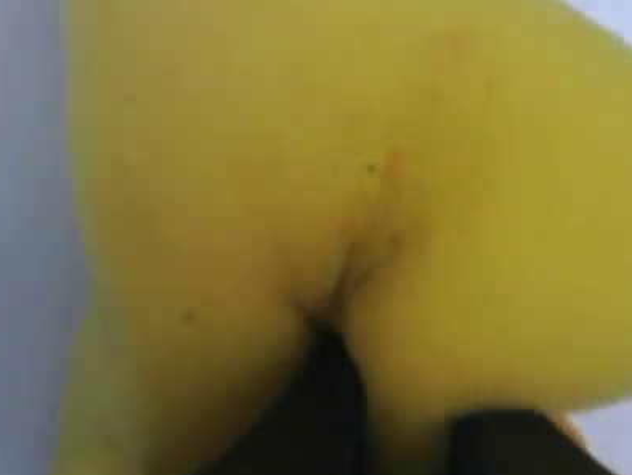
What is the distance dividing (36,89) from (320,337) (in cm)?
8.0

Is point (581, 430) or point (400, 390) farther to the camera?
point (581, 430)

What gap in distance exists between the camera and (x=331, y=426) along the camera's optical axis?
0.086 metres

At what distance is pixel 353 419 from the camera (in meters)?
0.089

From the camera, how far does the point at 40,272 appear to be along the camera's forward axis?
0.161 meters

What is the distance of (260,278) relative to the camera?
4.40 inches

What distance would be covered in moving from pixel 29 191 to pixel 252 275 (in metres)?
0.066

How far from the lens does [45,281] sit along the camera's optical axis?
0.161m

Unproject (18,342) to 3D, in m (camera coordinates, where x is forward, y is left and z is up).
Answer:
(0.164, 0.058, -0.020)

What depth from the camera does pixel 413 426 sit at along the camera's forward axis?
9.7cm

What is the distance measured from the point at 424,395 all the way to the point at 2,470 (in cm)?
10.7

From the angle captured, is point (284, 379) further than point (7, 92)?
No

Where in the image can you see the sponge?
[409, 182]

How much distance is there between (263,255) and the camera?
0.366 feet

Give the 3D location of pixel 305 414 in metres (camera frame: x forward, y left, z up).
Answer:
(0.088, 0.001, -0.019)

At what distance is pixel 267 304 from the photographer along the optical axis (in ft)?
0.367

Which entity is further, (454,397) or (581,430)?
(581,430)
